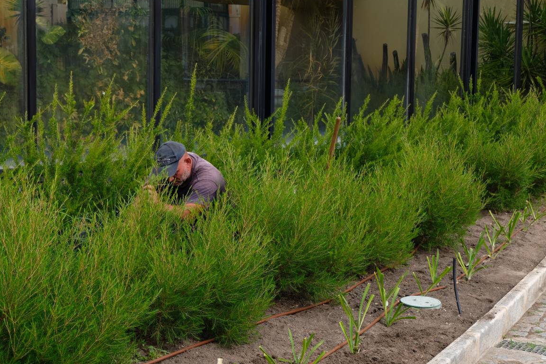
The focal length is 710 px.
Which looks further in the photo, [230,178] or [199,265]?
[230,178]

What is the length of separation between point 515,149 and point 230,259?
588cm

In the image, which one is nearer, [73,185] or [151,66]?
[73,185]

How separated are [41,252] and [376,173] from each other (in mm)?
4294

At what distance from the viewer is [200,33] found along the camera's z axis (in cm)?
892

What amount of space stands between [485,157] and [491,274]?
9.88 ft

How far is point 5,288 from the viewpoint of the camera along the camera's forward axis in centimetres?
323

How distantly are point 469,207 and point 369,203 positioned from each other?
1713 millimetres

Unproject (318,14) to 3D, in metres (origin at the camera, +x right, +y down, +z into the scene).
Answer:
(0.69, -2.54, 10.82)

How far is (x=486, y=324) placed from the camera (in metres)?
5.17

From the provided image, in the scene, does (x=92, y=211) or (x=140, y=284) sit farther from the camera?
(x=92, y=211)

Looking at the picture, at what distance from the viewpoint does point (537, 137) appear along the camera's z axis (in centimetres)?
1010

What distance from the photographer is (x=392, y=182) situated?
6.99 metres

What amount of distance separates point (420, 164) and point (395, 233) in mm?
1625

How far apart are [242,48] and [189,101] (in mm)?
3063

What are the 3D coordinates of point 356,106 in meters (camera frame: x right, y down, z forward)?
(1.39, -1.26, 11.86)

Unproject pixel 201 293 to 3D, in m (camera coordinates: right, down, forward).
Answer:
(-0.43, 0.67, 4.25)

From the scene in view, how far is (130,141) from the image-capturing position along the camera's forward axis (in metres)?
5.87

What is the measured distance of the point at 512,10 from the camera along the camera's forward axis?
57.1 ft

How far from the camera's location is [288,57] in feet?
33.7

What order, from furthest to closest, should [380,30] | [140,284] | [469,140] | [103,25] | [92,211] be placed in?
[380,30], [469,140], [103,25], [92,211], [140,284]

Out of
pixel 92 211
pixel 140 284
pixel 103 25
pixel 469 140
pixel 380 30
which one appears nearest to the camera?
pixel 140 284

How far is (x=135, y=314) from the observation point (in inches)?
146
